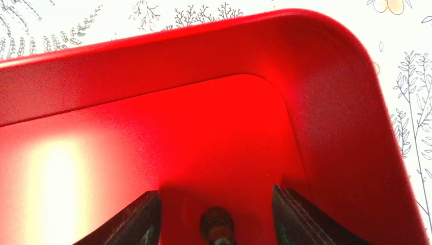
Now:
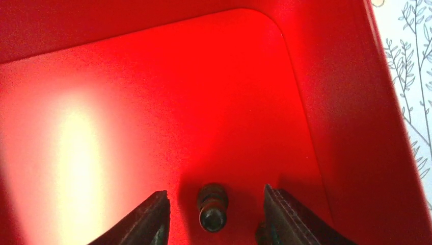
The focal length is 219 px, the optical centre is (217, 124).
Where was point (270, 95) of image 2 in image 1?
[271, 166]
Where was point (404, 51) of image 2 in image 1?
[400, 119]
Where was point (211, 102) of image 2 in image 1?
[211, 174]
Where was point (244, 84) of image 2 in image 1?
[245, 154]
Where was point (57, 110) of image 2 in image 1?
[40, 183]
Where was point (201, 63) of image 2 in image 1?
[201, 131]
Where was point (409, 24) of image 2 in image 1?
[403, 93]
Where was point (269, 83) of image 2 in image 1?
[270, 154]
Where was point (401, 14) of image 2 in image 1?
[396, 83]
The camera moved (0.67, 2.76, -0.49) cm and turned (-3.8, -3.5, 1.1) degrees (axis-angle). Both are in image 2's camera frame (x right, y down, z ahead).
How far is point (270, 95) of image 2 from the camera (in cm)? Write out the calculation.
In image 1: (271, 166)
Lens distortion: small
Without the rotation = (271, 166) rotated by (3.8, 3.5, -1.1) degrees = (285, 151)
Shift in y = 151 − 95 = 56 px
Pixels from centre = 151 − 124 = 27 px
Depth = (focal length × move down − pixels from centre × move ahead) ÷ shift = (219 × 2.76 − 27 × (-0.49)) ÷ 56 = (604.44 − (-13.23)) ÷ 56 = 617.67 ÷ 56 = 11.0 cm
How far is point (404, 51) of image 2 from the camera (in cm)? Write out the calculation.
In image 1: (400, 119)
Lens distortion: small
Without the rotation = (400, 119) rotated by (3.8, 3.5, -1.1) degrees = (425, 100)
Shift in y = 100 − 51 = 49 px
Pixels from centre = 100 − 124 = -24 px
Depth = (focal length × move down − pixels from centre × move ahead) ÷ shift = (219 × 2.76 − (-24) × (-0.49)) ÷ 49 = (604.44 − 11.76) ÷ 49 = 592.68 ÷ 49 = 12.1 cm
